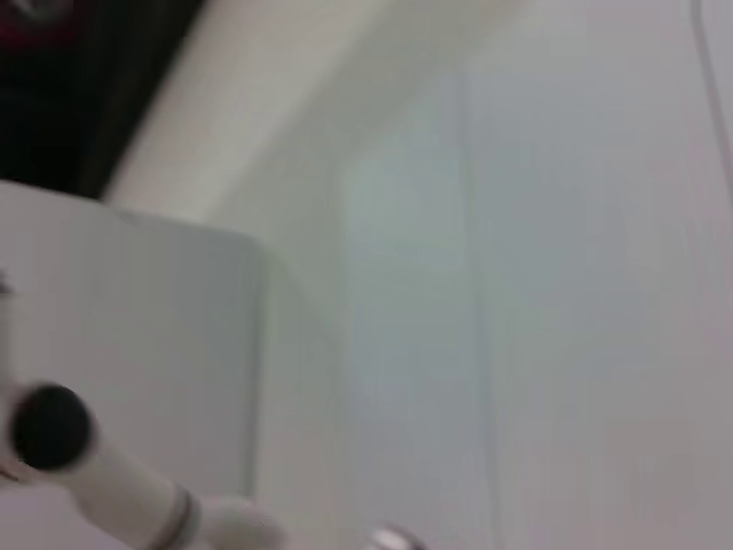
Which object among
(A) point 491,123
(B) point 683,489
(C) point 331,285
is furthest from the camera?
(C) point 331,285

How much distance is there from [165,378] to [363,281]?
52.2cm

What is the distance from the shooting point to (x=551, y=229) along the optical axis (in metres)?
0.78

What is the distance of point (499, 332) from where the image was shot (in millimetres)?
830

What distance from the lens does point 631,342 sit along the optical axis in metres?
0.68

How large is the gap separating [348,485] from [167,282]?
0.62 m

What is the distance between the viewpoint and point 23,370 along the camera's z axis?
1283mm

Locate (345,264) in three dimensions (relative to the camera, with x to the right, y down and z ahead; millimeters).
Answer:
(-49, -22, 1154)

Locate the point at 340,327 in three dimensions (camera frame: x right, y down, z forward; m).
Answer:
(-0.056, 0.083, 1.140)

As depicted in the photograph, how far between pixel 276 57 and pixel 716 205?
3.541 ft

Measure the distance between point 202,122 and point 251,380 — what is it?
79.6 centimetres

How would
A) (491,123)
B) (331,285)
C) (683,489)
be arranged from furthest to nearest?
1. (331,285)
2. (491,123)
3. (683,489)

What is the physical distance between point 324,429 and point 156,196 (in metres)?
1.29

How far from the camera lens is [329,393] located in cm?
114.3

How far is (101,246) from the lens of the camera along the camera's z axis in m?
1.39

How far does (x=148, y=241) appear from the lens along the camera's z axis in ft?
4.69

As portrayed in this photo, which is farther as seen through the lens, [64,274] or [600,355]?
[64,274]

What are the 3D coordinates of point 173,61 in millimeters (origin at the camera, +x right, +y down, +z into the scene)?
(-629, -675, 2185)

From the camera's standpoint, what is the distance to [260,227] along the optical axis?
57.98 inches

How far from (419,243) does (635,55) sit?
1.249 ft

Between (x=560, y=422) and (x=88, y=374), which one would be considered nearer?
(x=560, y=422)

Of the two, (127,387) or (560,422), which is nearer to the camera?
(560,422)

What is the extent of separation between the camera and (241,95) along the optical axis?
164.2 cm
